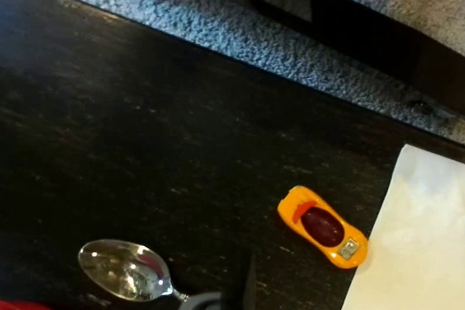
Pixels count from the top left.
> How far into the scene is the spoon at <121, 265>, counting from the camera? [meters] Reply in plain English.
The spoon at <121, 265> is at a depth of 0.318 m.
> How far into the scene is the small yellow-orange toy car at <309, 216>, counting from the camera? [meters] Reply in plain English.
The small yellow-orange toy car at <309, 216> is at a depth of 0.306 m.
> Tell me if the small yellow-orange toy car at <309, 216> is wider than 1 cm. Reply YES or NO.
YES
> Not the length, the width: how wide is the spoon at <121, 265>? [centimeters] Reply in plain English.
The spoon at <121, 265> is approximately 4.3 cm in width.
